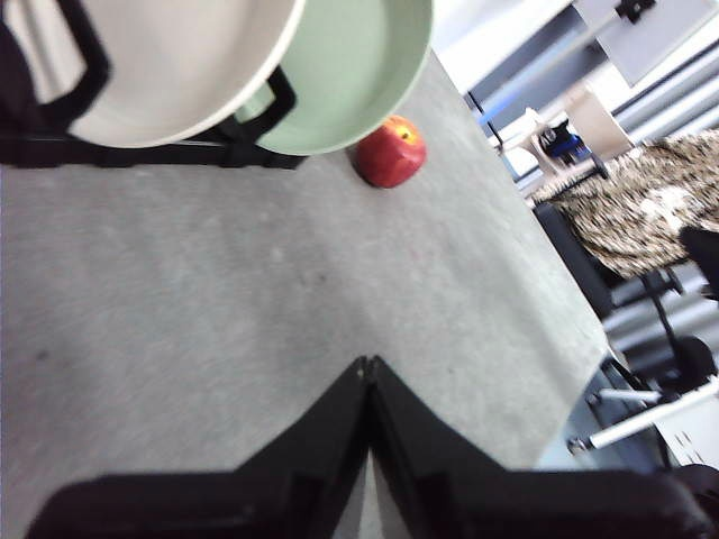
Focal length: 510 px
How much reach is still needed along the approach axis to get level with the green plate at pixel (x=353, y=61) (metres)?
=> Close to 0.33m.
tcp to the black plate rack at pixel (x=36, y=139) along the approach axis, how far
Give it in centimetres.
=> Something like 18cm.
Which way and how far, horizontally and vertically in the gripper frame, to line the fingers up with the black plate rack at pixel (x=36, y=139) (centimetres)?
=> You'd move 18cm to the left and 4cm up.
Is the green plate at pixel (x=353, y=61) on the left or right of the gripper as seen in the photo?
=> Confirmed: left.
